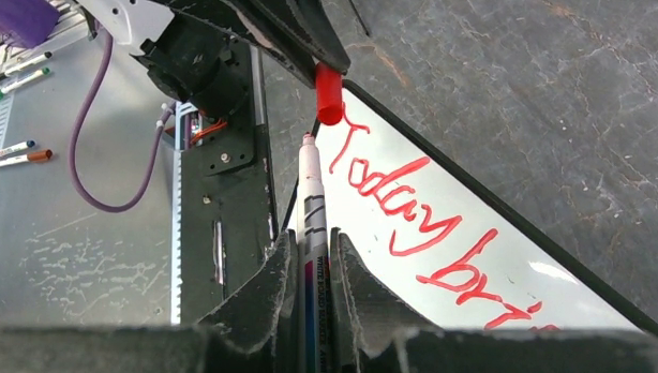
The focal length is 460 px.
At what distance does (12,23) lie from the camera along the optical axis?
0.772m

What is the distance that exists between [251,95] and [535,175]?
1.093 feet

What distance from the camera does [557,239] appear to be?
1.260 feet

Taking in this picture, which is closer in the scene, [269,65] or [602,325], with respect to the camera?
[602,325]

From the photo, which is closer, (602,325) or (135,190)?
(602,325)

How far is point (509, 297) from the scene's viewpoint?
0.254m

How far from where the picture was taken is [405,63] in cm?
51.2

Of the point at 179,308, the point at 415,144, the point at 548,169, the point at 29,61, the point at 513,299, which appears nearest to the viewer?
the point at 513,299

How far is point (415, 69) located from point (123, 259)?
403mm

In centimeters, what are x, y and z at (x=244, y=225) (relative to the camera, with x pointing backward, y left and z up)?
(-50.3, 9.2, -4.3)

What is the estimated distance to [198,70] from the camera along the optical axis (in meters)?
0.473

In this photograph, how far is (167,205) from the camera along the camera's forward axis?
555mm

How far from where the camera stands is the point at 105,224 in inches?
22.93

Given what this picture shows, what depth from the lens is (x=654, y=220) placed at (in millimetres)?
364

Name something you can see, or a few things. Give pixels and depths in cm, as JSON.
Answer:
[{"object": "writing", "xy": [406, 212], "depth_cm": 30.0}, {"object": "white marker pen", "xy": [311, 199], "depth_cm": 15.9}]

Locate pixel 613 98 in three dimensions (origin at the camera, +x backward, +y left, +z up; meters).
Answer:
(-0.413, -0.253, 0.079)

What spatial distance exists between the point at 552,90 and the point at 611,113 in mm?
54

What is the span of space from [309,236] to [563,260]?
157 millimetres
